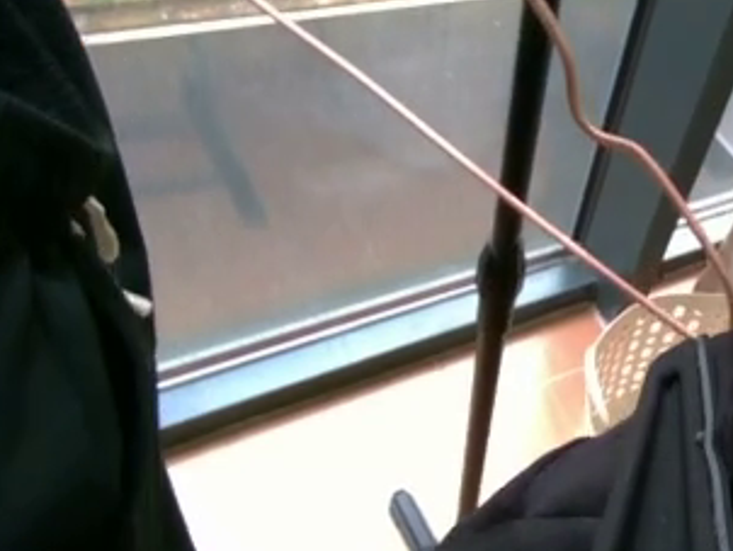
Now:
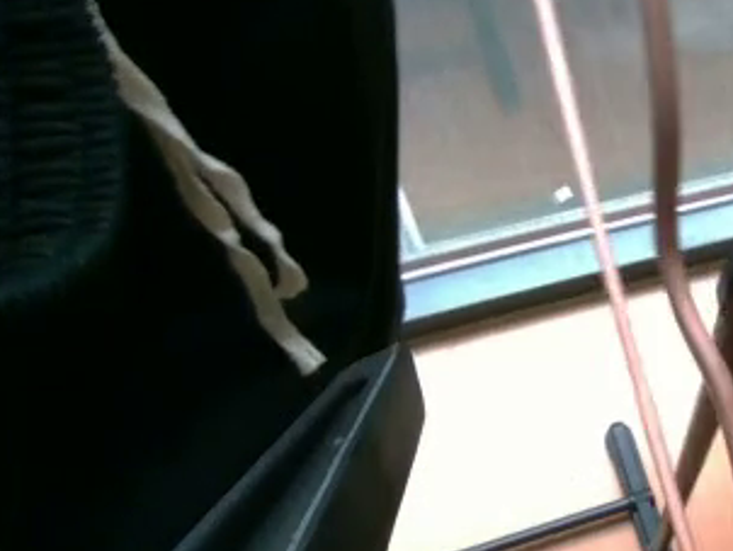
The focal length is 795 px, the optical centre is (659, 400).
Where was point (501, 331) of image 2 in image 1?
[271, 428]
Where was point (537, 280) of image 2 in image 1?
[303, 373]
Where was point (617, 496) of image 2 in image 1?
out of view
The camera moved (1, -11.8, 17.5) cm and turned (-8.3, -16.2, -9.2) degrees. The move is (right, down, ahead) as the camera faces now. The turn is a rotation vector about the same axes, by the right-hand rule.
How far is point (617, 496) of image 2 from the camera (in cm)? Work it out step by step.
Match in image 1: out of view, so can't triangulate
Estimated depth ≈ 118.9 cm
